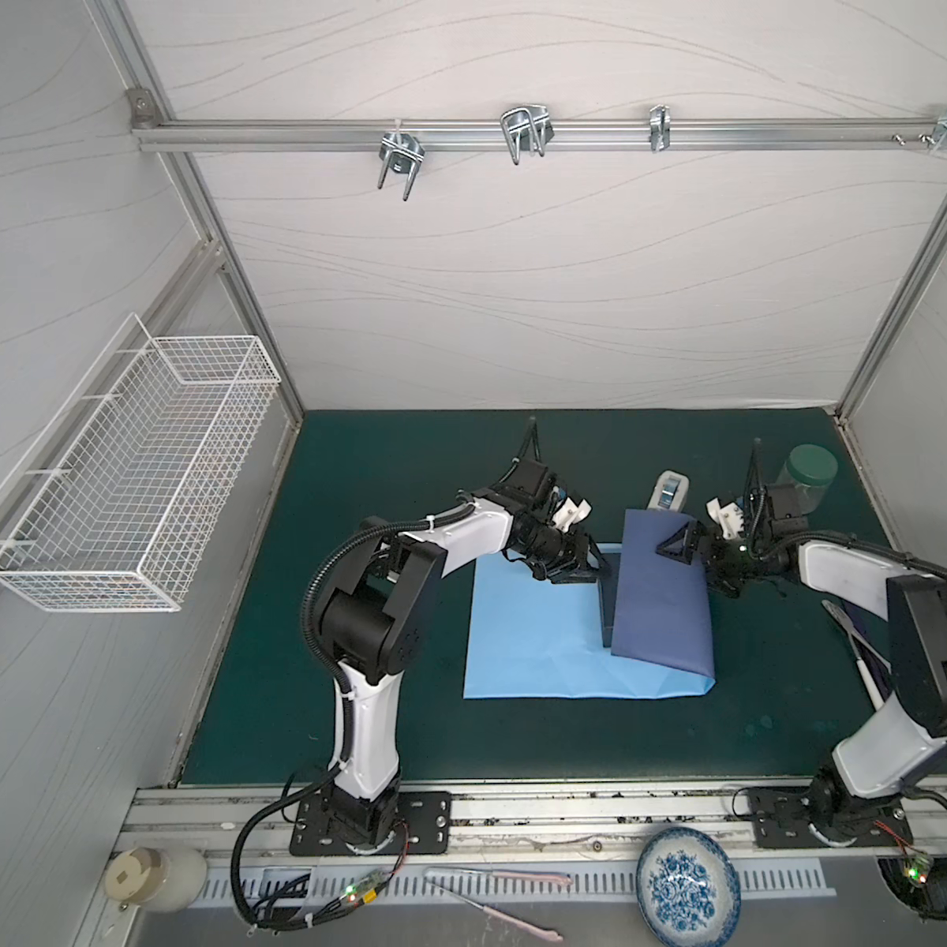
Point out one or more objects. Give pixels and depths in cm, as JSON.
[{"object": "dark navy gift box", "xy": [608, 582], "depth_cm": 91.3}, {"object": "green lid clear jar", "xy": [810, 469], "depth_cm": 100.9}]
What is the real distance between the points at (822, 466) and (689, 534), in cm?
33.0
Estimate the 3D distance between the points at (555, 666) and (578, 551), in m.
0.197
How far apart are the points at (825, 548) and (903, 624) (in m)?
0.169
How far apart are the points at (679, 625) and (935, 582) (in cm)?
39.4
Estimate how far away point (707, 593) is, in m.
0.901
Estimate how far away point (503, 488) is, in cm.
82.9
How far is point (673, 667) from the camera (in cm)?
81.9
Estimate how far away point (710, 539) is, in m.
0.856
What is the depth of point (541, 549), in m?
0.844
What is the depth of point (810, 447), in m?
1.047
